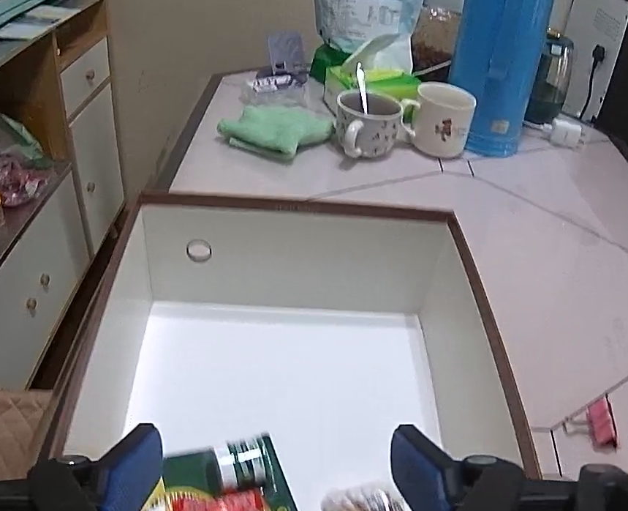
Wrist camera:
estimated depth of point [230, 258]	43.5 centimetres.
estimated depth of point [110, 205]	150.1 centimetres.
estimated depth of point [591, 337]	49.7 centimetres.
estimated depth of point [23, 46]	88.6 centimetres.
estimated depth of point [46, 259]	111.9 centimetres.
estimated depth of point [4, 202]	99.0 centimetres.
